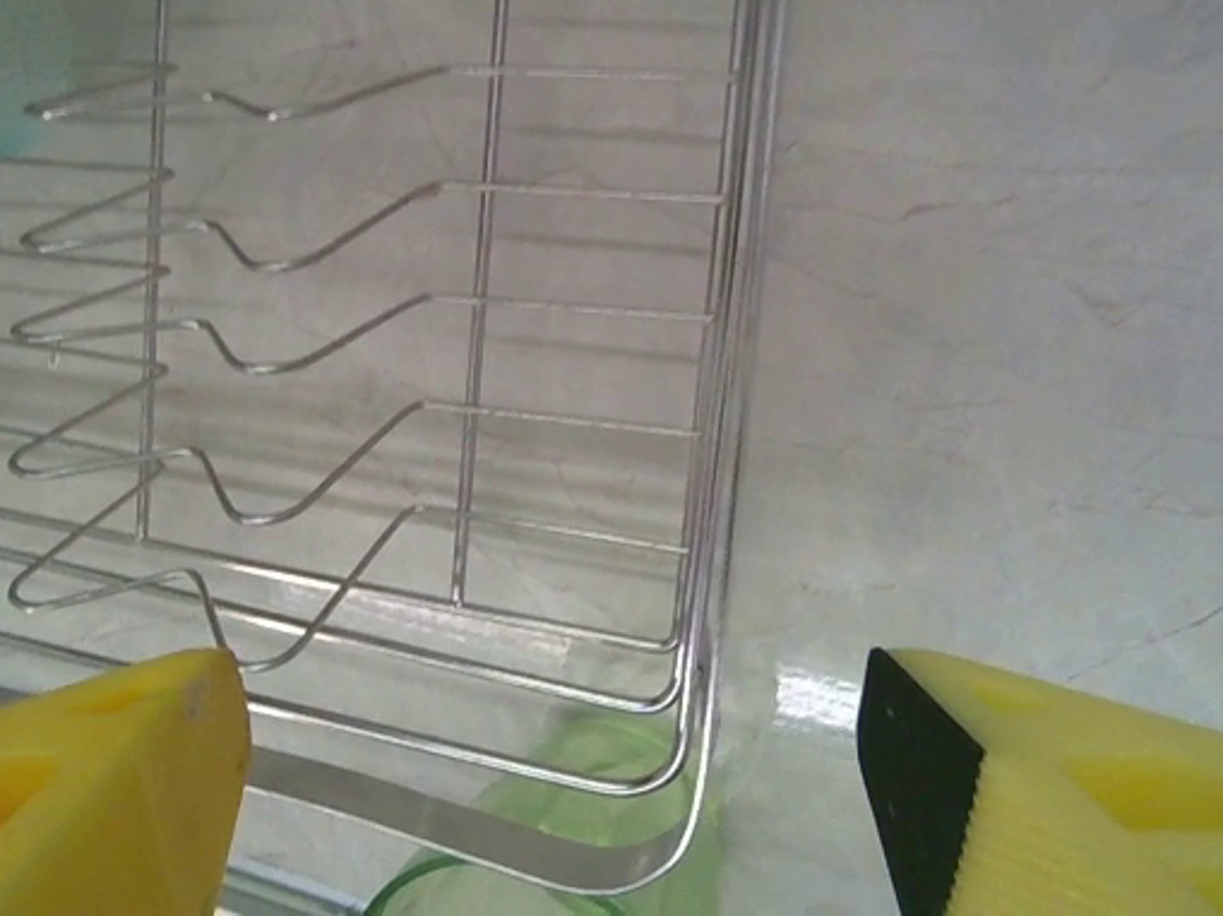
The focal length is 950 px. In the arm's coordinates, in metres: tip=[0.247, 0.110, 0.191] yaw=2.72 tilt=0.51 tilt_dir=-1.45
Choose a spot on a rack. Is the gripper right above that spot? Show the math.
Rack: pixel (520, 573)
Going straight down, the gripper lands at: (730, 446)
Offset right in the picture ≈ -0.064 m
Offset up in the picture ≈ -0.041 m
Picture right, in the arm's axes = (cos(yaw), sin(yaw)) = (cos(2.72), sin(2.72)) = (-0.912, 0.409)
Picture up, in the arm's axes = (-sin(yaw), cos(yaw)) = (-0.409, -0.912)
Move = offset right × picture right + offset up × picture up = -0.064 × (-0.912, 0.409) + (-0.041) × (-0.409, -0.912) = (0.075, 0.011) m
Goal = tip + move = (0.247, 0.110) + (0.075, 0.011) = (0.322, 0.121) m
Length of the move = √(0.075² + 0.011²) = 0.076 m
Lined up (within 0.02 m)? 0.076 ≥ 0.02, so no
